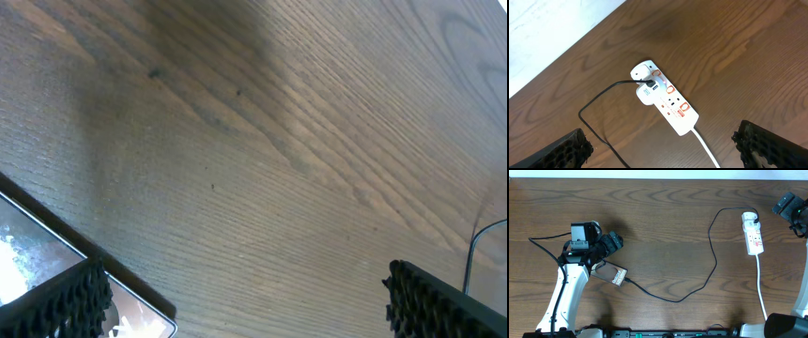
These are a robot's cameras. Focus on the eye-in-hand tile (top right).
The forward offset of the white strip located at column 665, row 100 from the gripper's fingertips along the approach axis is 25 centimeters.
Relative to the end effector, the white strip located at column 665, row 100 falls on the right.
